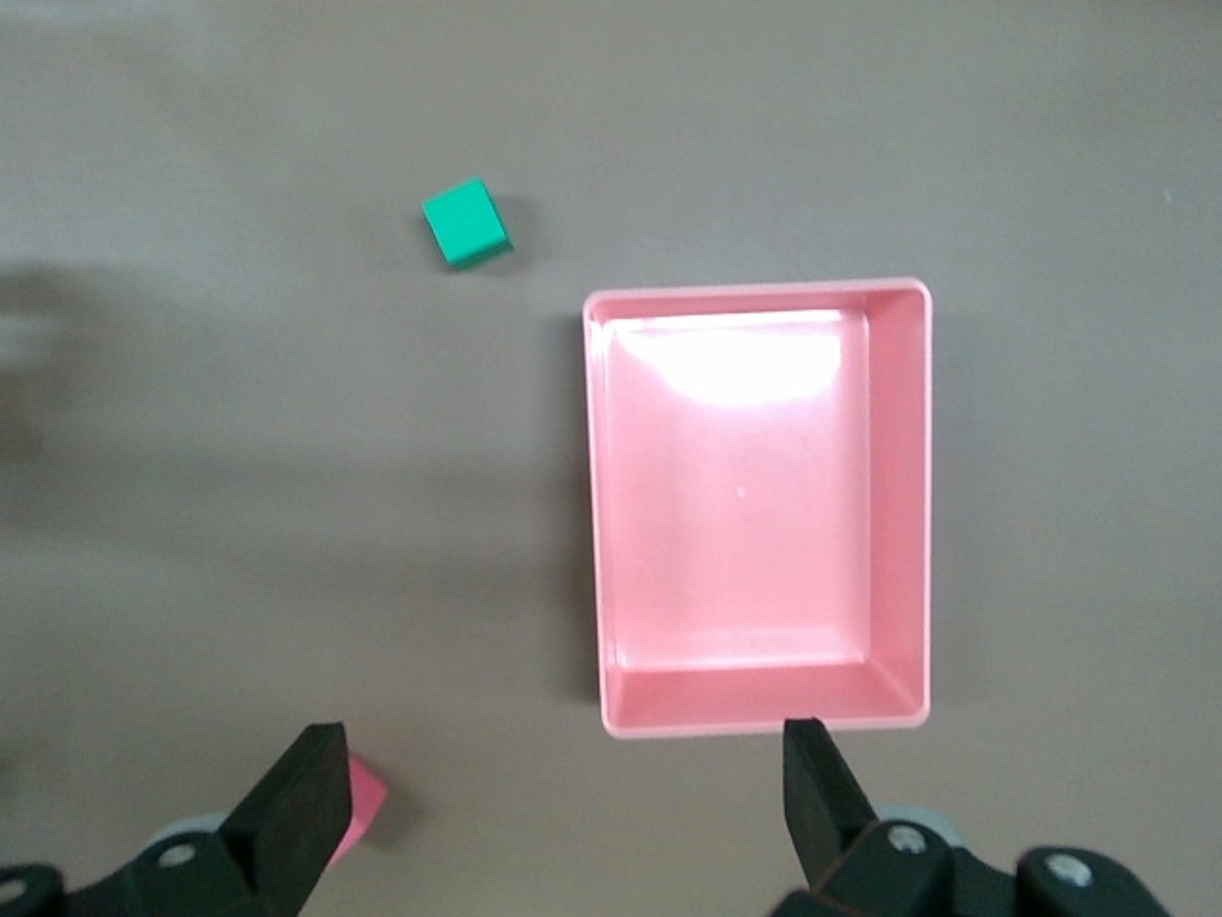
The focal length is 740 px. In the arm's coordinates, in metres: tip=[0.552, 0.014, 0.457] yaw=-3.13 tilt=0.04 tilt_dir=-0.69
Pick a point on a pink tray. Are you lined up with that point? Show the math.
Pink tray: pixel (758, 300)
Going straight down, the gripper lands at: (613, 482)
Error right in the image ~ 0.112 m
Error up in the image ~ 0.142 m
Image right, in the arm's axes = (cos(yaw), sin(yaw)) = (cos(-3.13), sin(-3.13)) = (-1.000, -0.012)
Image up, in the arm's axes = (-sin(yaw), cos(yaw)) = (0.012, -1.000)
Move = error right * image right + error up * image up = 0.112 * (-1.000, -0.012) + 0.142 * (0.012, -1.000) = (-0.110, -0.143) m
Goal = tip + move = (0.552, 0.014) + (-0.110, -0.143) = (0.442, -0.129) m
Distance to move = sqrt((-0.110)**2 + (-0.143)**2) = 0.180 m
Lined up (within 0.02 m)? 0.180 >= 0.02, so no
